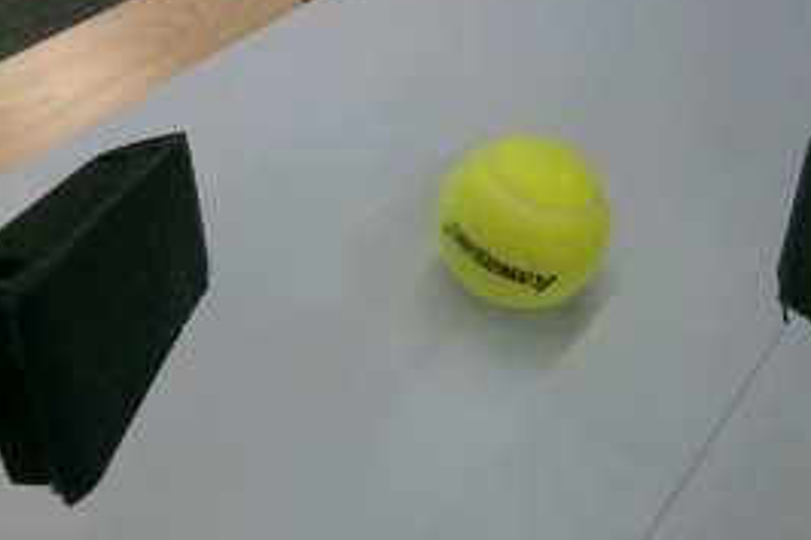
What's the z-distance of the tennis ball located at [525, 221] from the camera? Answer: 228 mm
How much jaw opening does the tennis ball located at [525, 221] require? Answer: 61 mm
